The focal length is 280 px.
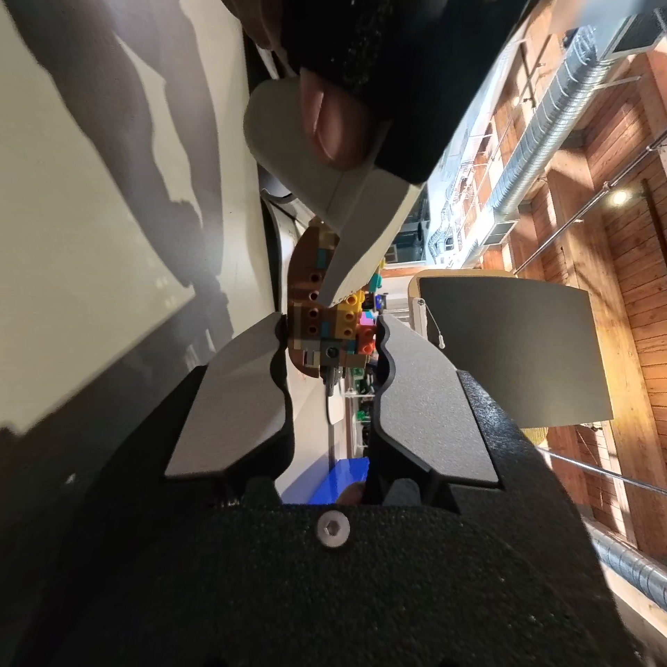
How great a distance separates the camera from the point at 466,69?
0.062 m

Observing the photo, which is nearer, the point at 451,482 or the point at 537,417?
the point at 451,482

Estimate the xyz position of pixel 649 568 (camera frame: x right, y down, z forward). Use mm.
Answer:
(2286, 1696, 2023)

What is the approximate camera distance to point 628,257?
288.7 cm

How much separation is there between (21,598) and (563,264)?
16.684ft

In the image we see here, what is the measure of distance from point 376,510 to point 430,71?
0.096 metres

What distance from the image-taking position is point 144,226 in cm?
10.6

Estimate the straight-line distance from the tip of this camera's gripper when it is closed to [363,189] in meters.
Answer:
0.072

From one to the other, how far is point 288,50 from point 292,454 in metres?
0.105

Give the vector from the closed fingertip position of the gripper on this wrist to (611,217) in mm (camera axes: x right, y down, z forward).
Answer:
(3031, -1252, 2909)

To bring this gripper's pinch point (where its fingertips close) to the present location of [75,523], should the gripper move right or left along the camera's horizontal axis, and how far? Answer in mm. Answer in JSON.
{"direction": "left", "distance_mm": 49}

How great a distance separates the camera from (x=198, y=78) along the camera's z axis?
146 millimetres

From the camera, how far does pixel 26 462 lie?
0.067 metres

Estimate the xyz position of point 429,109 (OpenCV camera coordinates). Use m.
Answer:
(0.023, -0.054, 0.068)

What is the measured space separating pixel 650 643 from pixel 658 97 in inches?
167.83

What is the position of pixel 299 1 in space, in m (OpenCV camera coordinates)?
(-0.008, -0.075, 0.063)

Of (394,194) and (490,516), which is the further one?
(394,194)

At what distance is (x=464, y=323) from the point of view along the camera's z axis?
1.749 ft

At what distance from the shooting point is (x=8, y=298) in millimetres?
66

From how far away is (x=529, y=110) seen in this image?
3840 mm

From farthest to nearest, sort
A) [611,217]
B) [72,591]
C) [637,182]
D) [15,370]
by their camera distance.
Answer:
[611,217], [637,182], [15,370], [72,591]

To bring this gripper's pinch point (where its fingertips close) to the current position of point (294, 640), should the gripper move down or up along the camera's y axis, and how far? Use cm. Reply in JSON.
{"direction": "down", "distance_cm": 5.0}

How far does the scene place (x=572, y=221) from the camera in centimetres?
286.4

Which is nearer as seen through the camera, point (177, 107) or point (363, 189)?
point (363, 189)

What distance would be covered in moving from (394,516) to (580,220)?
4.368 metres

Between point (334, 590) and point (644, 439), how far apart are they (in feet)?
13.568

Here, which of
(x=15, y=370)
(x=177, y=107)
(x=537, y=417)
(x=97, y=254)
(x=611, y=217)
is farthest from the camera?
(x=611, y=217)
